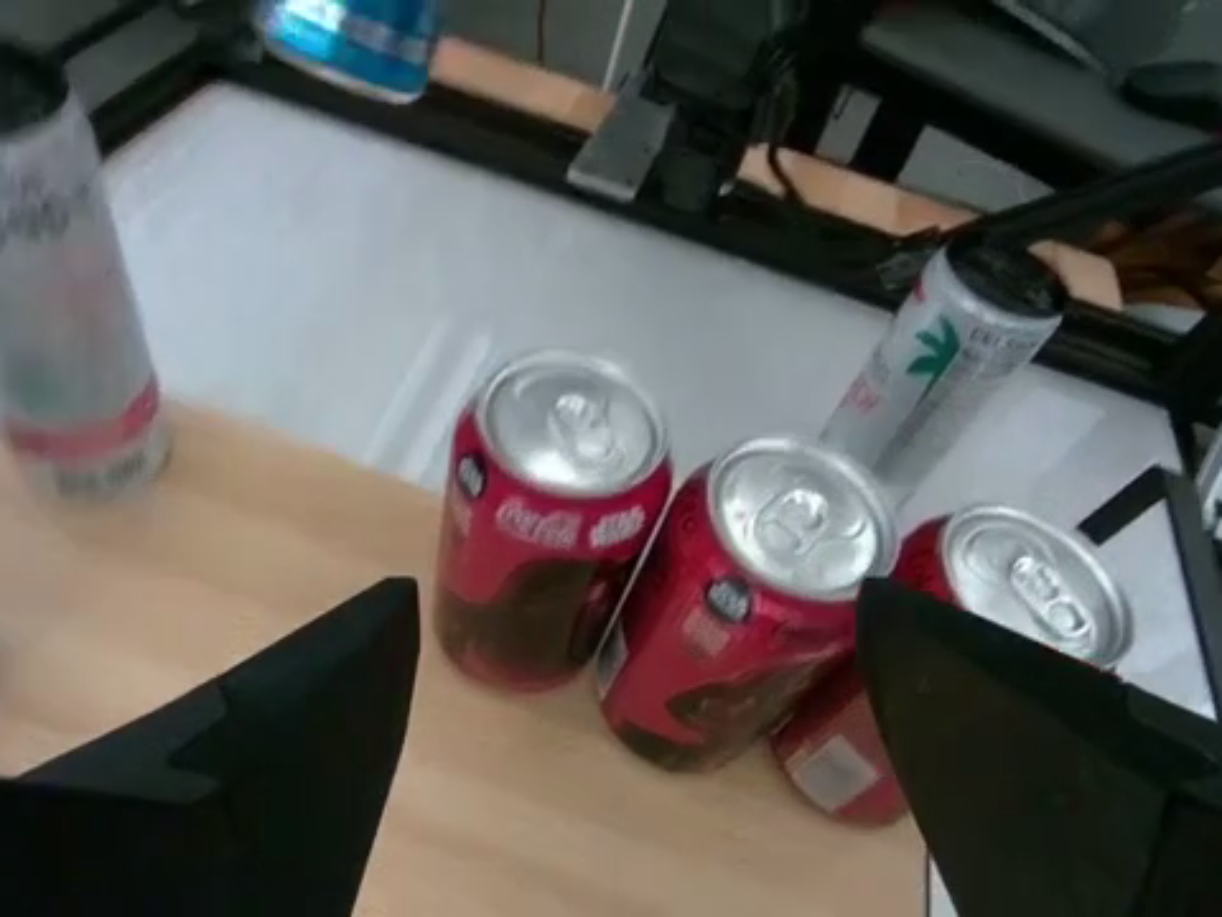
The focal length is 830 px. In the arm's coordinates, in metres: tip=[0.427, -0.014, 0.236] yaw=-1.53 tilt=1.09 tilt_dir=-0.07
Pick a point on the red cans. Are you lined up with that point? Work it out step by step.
Red cans: at (716, 599)
Spot straight below the gripper: below the picture
Error right in the picture ≈ 0.047 m
Error up in the picture ≈ 0.059 m
Picture right, in the arm's axes = (cos(yaw), sin(yaw)) = (cos(-1.53), sin(-1.53)) = (0.041, -0.999)
Picture up, in the arm's axes = (-sin(yaw), cos(yaw)) = (0.999, 0.041)
Move = error right × picture right + error up × picture up = 0.047 × (0.041, -0.999) + 0.059 × (0.999, 0.041) = (0.061, -0.045) m
Goal = tip + move = (0.427, -0.014) + (0.061, -0.045) = (0.488, -0.059) m
Length of the move = √(0.061² + (-0.045)²) = 0.076 m
Lined up (within 0.02 m)? 0.076 ≥ 0.02, so no
